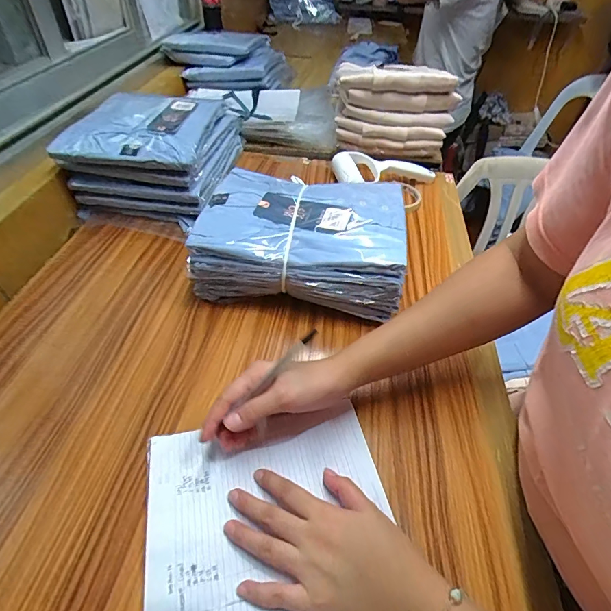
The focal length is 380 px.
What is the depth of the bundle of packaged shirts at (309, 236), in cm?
52.2
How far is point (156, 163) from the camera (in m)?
0.599
